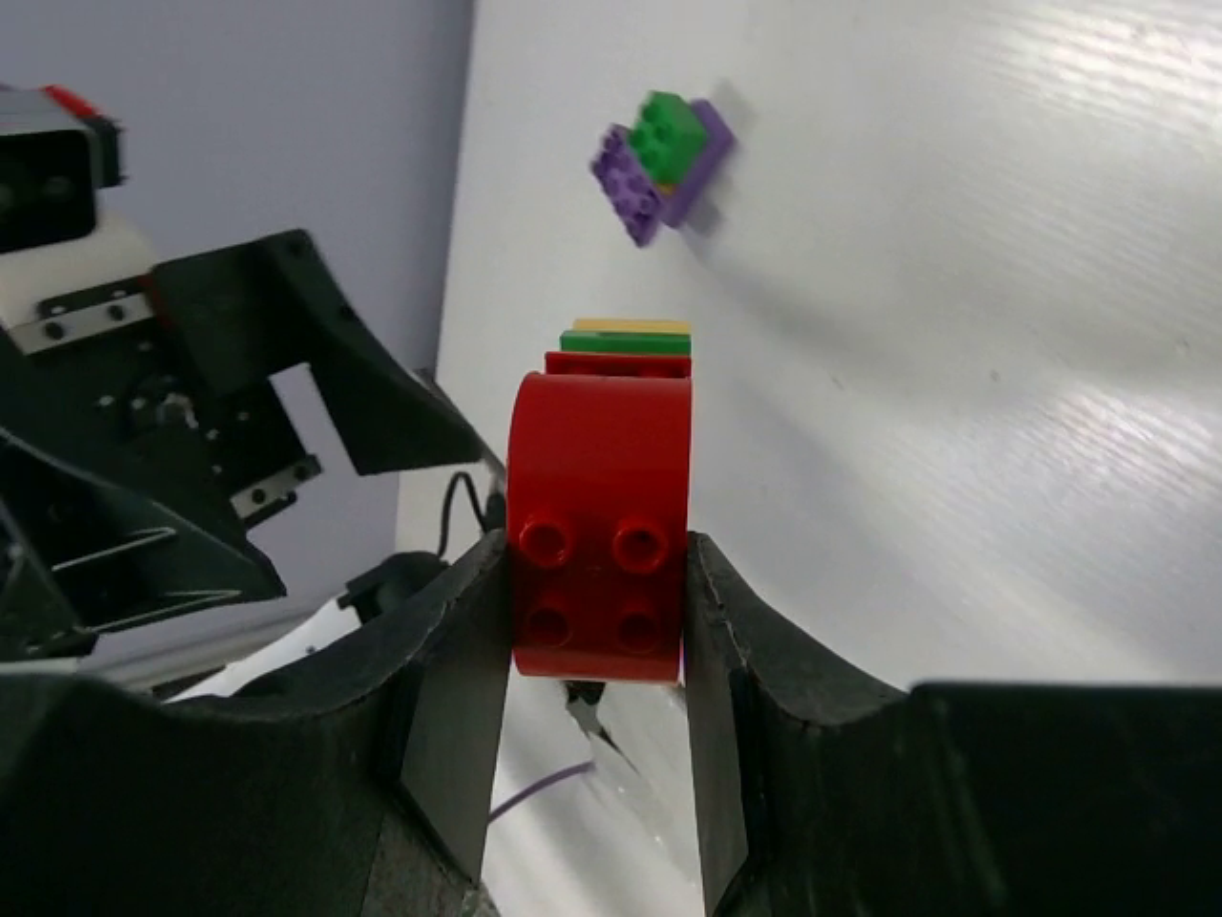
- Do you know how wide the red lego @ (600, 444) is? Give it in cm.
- 3.2 cm.
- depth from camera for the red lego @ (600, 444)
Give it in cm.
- 13.4 cm.
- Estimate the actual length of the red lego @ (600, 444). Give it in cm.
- 5.9 cm.
